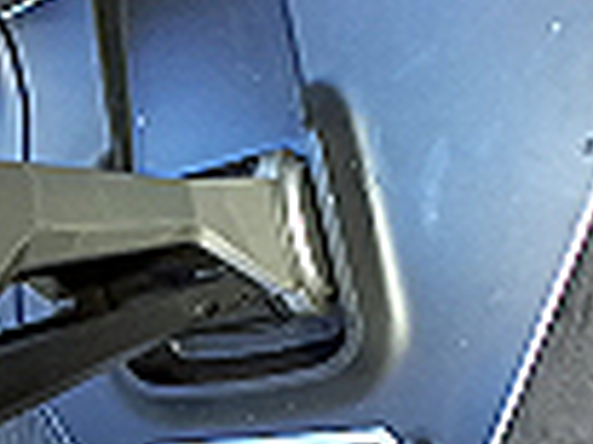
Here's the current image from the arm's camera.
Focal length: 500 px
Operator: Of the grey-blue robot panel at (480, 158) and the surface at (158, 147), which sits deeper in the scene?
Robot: Depth comparison of the grey-blue robot panel at (480, 158) and the surface at (158, 147): the farther is the surface at (158, 147).
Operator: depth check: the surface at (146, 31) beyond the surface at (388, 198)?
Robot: yes
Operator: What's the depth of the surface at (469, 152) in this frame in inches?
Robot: The range from the camera to the surface at (469, 152) is 15.1 inches.
